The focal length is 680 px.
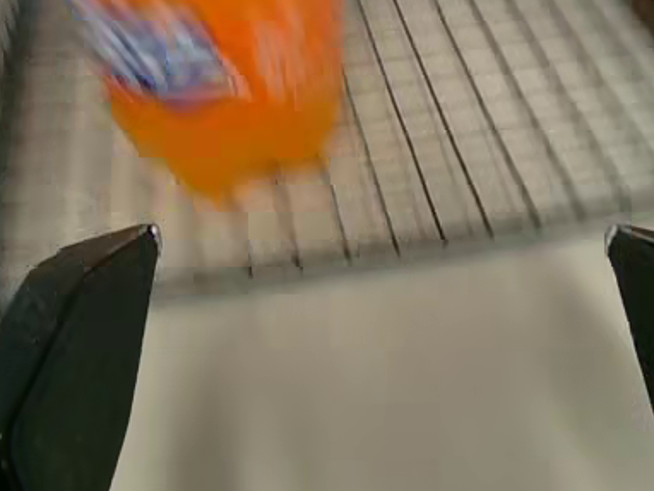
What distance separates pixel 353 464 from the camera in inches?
5.57

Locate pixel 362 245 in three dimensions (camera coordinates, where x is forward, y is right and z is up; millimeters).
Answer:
(172, 9, 0)

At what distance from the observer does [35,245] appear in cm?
17.8

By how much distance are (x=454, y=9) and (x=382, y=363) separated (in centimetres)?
13.2

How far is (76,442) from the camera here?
0.07m

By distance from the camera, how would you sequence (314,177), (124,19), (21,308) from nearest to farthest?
(21,308)
(124,19)
(314,177)

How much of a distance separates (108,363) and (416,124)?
0.439ft

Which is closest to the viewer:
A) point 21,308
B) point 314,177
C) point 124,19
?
point 21,308

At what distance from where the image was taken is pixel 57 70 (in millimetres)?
217

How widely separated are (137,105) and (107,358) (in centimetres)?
8.8

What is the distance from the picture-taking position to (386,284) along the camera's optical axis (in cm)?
16.6

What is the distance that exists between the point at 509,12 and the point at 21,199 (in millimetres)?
164

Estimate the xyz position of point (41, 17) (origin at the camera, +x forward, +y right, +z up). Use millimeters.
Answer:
(233, -100, 80)

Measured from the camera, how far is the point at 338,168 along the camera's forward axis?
18.8 cm

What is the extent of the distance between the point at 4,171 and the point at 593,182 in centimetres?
16.4

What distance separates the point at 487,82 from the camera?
0.20m

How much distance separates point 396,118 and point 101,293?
0.13 m

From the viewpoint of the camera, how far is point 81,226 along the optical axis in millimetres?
181

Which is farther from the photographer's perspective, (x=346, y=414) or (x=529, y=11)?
(x=529, y=11)

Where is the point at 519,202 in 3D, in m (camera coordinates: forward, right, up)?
(0.176, 0.050, 0.011)

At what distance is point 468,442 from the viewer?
0.468 ft

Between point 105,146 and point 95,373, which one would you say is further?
point 105,146

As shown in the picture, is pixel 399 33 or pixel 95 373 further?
pixel 399 33
